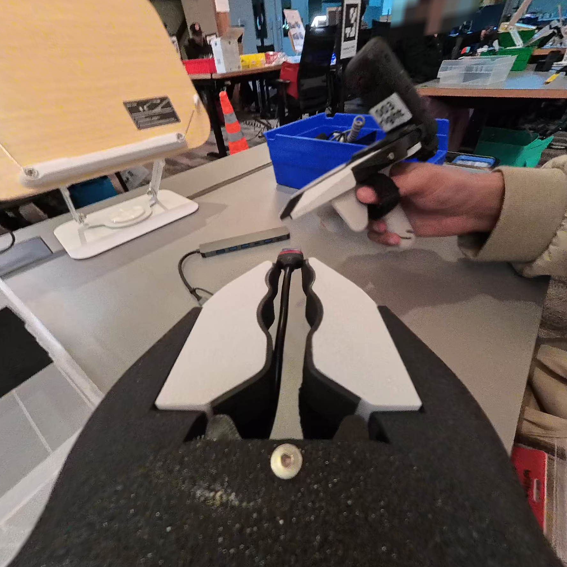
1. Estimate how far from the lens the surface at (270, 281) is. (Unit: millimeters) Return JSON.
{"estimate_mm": 114}
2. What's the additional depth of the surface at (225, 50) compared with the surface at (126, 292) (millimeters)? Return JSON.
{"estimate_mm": 1907}
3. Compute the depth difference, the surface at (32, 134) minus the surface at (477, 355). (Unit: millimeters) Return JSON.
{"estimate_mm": 95}
